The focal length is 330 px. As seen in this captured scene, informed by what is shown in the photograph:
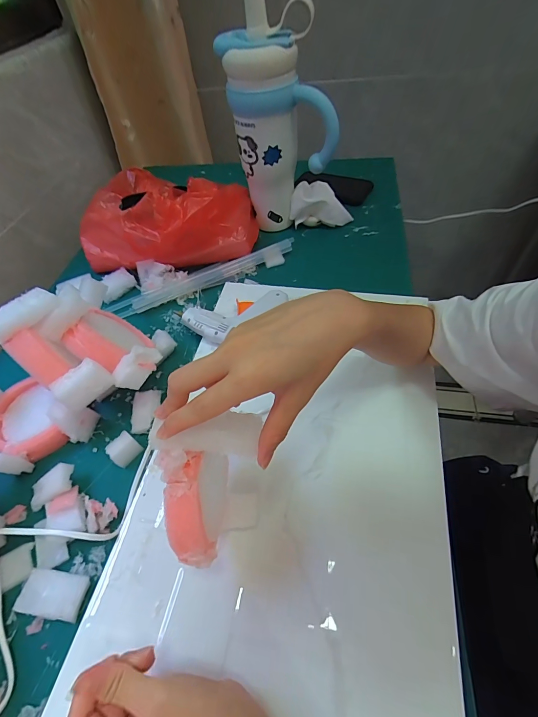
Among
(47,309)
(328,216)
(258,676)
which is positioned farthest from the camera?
(328,216)

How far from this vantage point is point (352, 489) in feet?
1.066

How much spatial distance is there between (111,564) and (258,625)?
0.144 metres

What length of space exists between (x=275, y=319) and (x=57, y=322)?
25.7 cm

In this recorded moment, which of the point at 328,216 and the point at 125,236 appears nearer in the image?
the point at 125,236

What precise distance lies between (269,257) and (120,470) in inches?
14.79

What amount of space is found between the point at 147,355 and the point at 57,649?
260 millimetres

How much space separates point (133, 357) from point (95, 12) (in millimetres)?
783

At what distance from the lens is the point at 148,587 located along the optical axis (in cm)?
29.1

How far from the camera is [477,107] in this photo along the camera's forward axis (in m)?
0.917

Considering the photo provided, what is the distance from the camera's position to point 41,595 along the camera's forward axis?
286 millimetres

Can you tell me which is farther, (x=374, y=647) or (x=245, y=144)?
(x=245, y=144)

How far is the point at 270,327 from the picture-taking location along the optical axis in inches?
7.83

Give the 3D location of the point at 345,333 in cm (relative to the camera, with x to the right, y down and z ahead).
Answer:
(4.6, -1.5, 20.3)

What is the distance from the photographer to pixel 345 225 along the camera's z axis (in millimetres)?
592

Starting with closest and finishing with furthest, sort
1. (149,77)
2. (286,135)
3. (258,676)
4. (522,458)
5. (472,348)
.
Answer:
(258,676) → (472,348) → (286,135) → (149,77) → (522,458)

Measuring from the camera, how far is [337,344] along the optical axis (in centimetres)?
20.1

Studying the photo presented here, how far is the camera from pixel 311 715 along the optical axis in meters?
0.233

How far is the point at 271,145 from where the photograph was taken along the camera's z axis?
18.98 inches

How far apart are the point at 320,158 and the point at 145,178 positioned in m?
0.294

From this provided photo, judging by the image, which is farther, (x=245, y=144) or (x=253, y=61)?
(x=245, y=144)

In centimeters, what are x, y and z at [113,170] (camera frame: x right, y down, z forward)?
(-38.8, -46.8, 83.0)

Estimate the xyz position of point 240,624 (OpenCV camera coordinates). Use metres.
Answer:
(-0.023, 0.216, 0.270)
